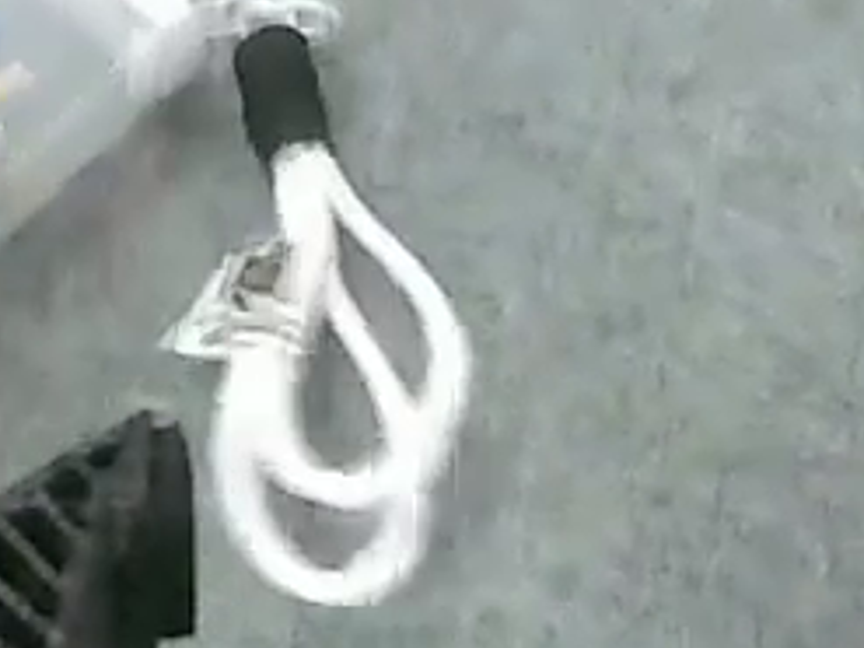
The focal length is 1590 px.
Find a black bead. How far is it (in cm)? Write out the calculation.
Location: (278, 82)
Opposite edges: (263, 30), (292, 146)
Size in pixels = sqrt((292 - 263)^2 + (146 - 30)^2) = 120 px
Physical size ≈ 2.8 cm
Depth = focal length * physical size / size in pixels = 1590 * 2.8 / 120 = 37.1 cm
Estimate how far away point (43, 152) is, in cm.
33.5
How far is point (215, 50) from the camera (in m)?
0.352
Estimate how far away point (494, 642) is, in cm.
31.6
